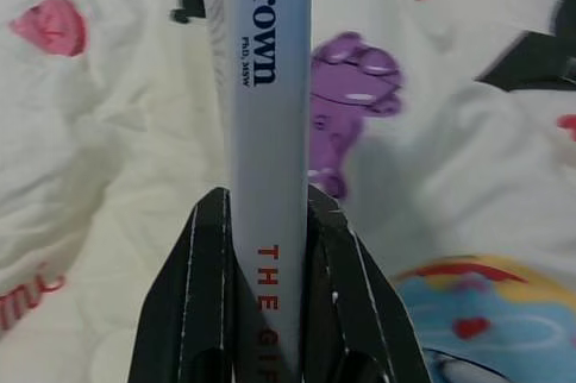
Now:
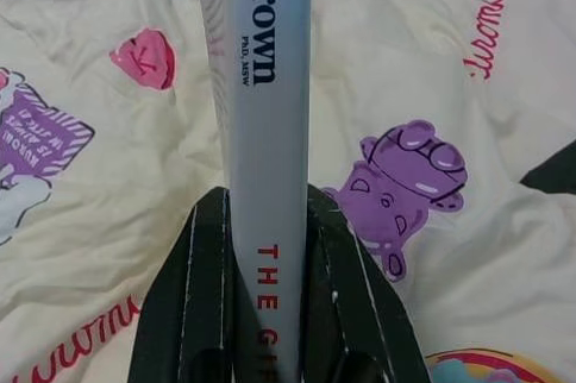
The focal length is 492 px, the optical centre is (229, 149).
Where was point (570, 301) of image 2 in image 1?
[534, 187]
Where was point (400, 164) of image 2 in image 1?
[329, 81]
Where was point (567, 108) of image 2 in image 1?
[505, 12]
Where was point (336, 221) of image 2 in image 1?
on the gripper
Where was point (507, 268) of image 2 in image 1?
[460, 165]
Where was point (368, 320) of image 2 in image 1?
on the gripper
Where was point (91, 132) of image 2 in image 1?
out of view
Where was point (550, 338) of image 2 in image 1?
[517, 229]
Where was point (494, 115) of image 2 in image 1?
[431, 32]
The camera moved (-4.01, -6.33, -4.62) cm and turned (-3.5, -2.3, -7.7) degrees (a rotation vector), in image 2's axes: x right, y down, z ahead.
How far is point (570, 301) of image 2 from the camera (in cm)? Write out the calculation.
In image 1: (534, 187)
Lens distortion: small
With the camera's turn undone = (534, 187) rotated by (3.5, 2.3, 7.7) degrees = (554, 200)
Shift in y = 200 - 301 = -101 px
Pixels from centre = 200 - 149 = 51 px
Depth = (focal length * move down - pixels from centre * move ahead) / shift = (492 * (-6.33) - 51 * (-4.62)) / (-101) = (-3114.36 - (-235.62)) / (-101) = -2878.74 / (-101) = 28.5 cm
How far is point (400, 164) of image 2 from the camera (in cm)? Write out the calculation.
In image 1: (329, 81)
Lens distortion: small
With the camera's turn undone = (329, 81) rotated by (3.5, 2.3, 7.7) degrees = (361, 65)
Shift in y = 65 - 164 = -99 px
Pixels from centre = 65 - 149 = -84 px
Depth = (focal length * move down - pixels from centre * move ahead) / shift = (492 * (-6.33) - (-84) * (-4.62)) / (-99) = (-3114.36 - 388.08) / (-99) = -3502.44 / (-99) = 35.4 cm
